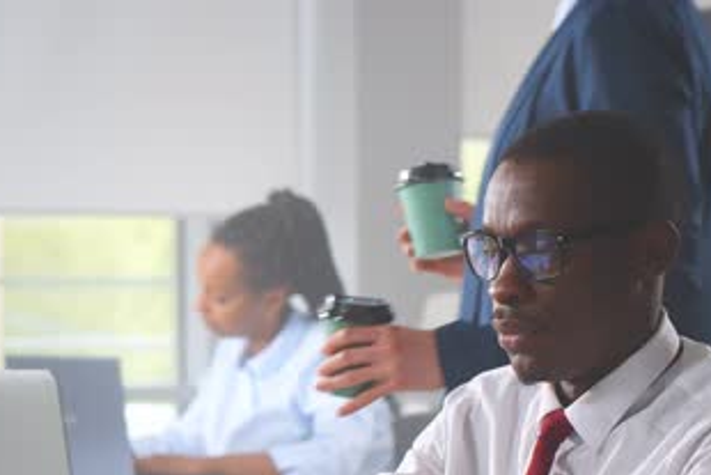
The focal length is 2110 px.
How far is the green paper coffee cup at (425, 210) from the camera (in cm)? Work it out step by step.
Edges: (427, 161), (431, 260)
True size ≈ 11.8 cm
Apparent size = √((431 − 427)² + (260 − 161)²) = 99 px
Distance from the camera = focal length × true size / apparent size = 2110 × 11.8 / 99 = 251.5 cm
